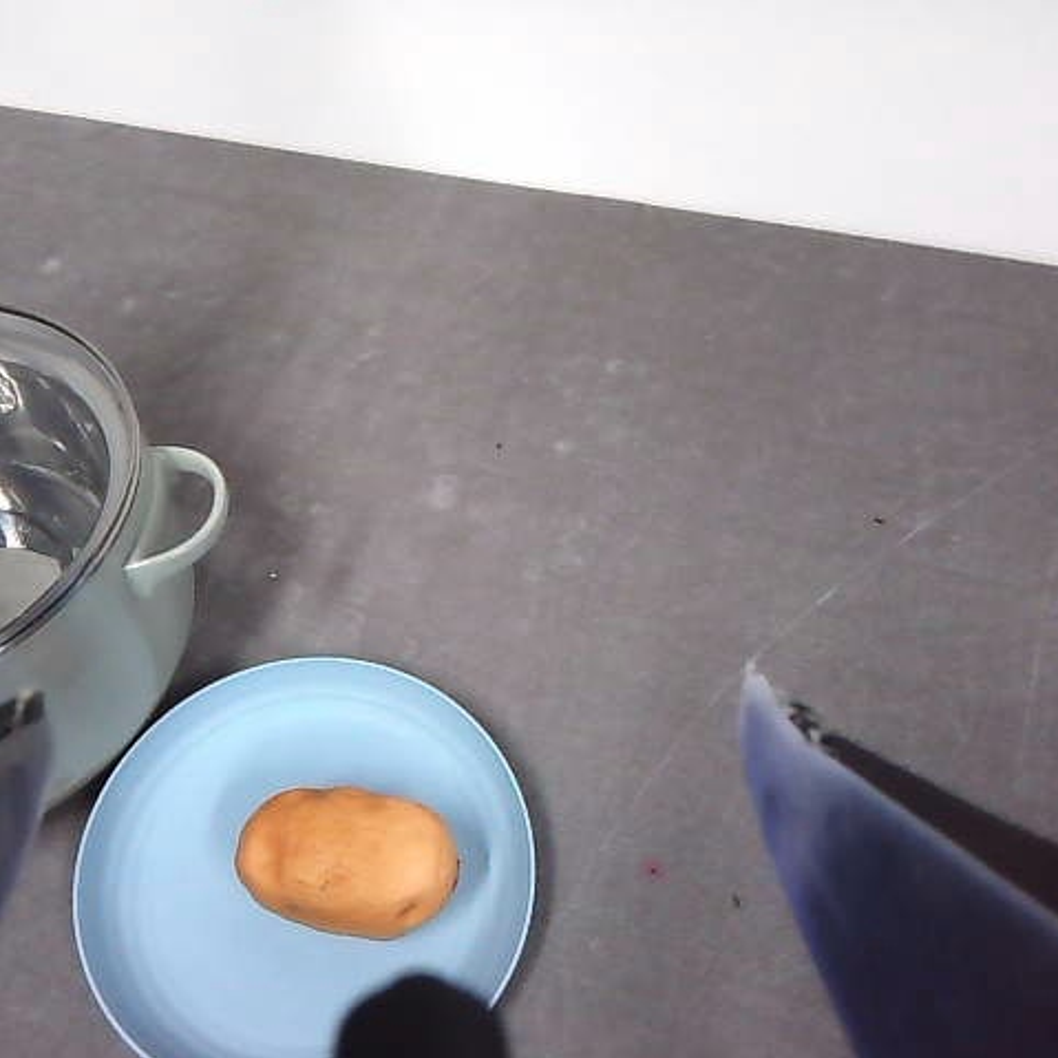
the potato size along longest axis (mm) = 93
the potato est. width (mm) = 58
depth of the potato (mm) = 404
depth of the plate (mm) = 450
